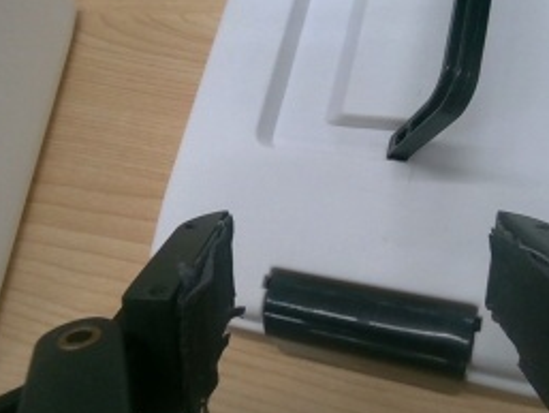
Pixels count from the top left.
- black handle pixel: x=451, y=71
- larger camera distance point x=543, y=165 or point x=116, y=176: point x=116, y=176
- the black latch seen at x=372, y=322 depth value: 14.3 cm
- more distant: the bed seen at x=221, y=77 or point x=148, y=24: not in this picture
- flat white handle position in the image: not found
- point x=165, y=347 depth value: 7.1 cm
